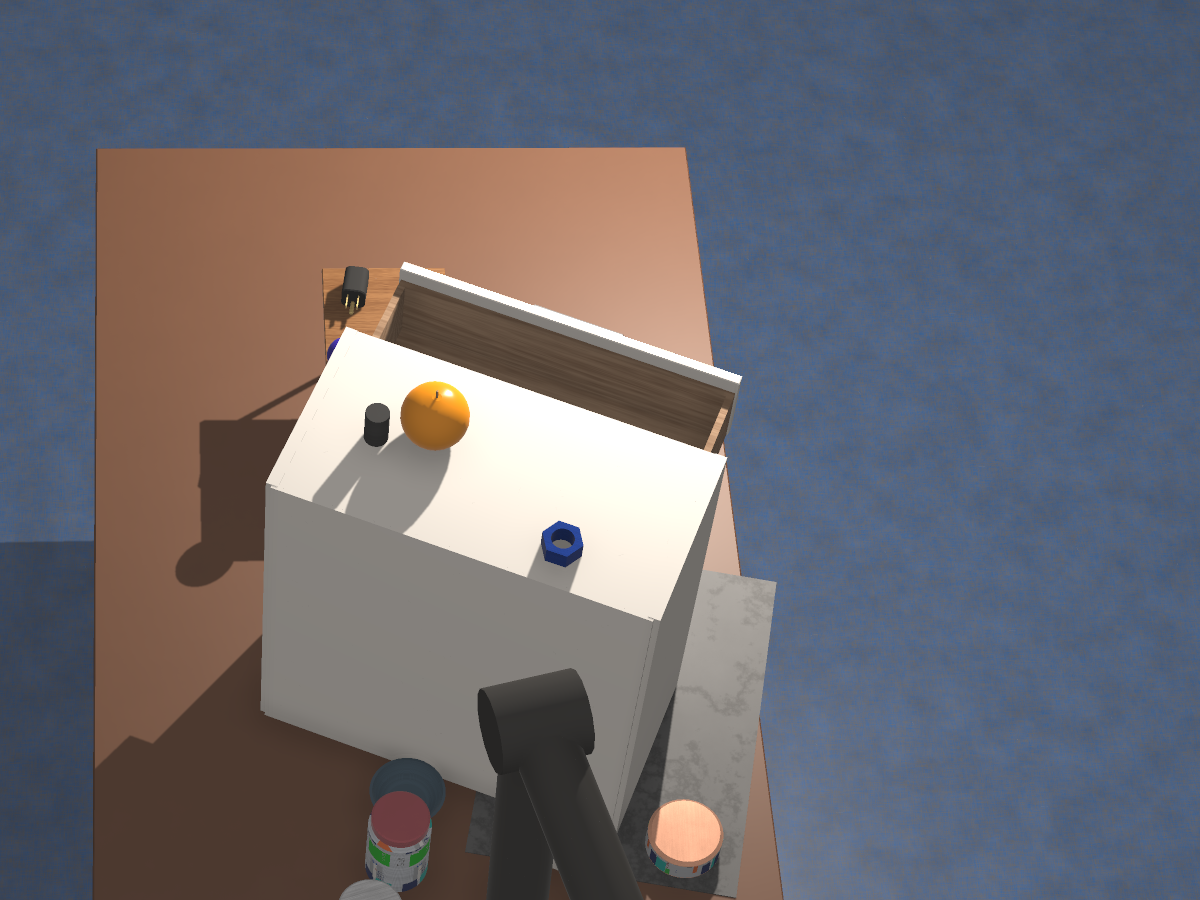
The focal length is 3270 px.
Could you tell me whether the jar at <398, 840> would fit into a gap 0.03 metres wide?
no
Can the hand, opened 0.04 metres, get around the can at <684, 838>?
no
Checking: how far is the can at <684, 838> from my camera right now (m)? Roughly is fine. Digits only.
3.6
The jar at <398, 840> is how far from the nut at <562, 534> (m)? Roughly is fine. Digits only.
0.4
